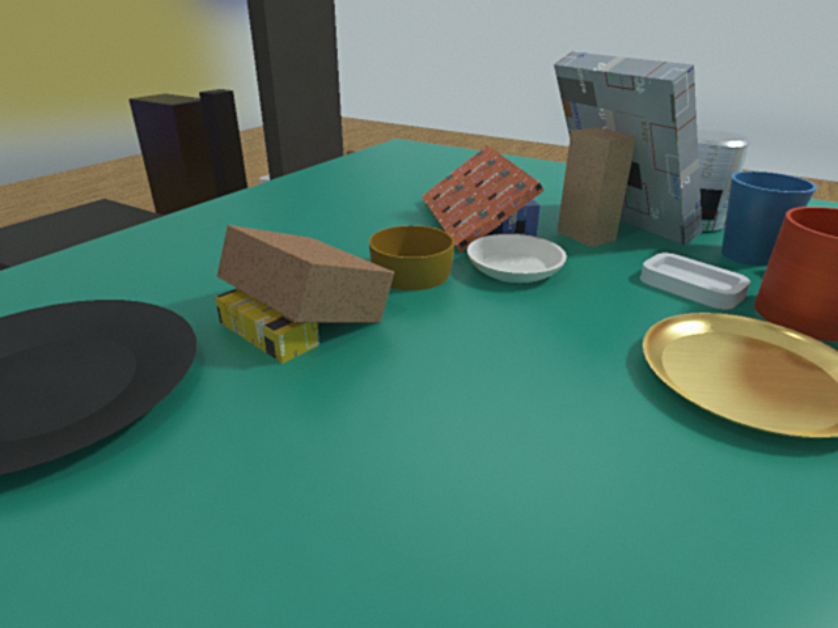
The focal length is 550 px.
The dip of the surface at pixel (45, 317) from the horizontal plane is 13 deg.
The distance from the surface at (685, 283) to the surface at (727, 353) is 4.1 inches.
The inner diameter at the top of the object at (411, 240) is 3.2 inches.
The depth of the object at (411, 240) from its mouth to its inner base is 1.4 inches.
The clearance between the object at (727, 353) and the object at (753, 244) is 6.0 inches.
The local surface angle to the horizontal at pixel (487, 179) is 36 deg.
